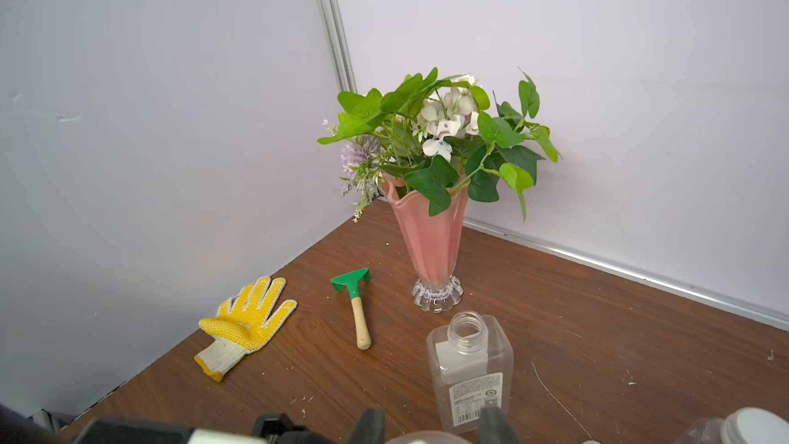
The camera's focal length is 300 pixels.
If the gripper moves right in the camera's view, relative to the square labelled bottle seen at 470,369 is it heading toward it or away from it?

Toward it

Of the gripper's left or right sides in the wrist camera view, which one lacks the square labelled bottle seen at 470,369?

Left

